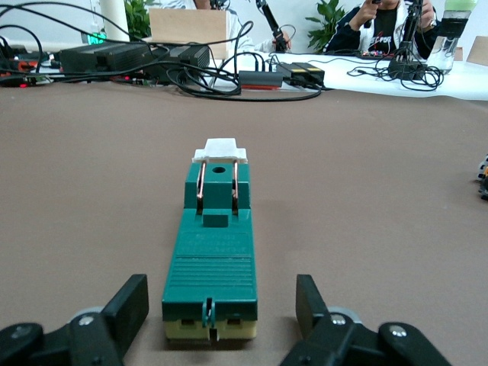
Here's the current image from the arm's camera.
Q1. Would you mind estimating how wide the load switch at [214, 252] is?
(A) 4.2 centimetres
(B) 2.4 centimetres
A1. A

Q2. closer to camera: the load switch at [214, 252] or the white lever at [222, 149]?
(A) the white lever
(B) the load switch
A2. B

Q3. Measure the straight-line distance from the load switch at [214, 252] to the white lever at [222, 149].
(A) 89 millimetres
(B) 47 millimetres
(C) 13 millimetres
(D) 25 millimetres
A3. A

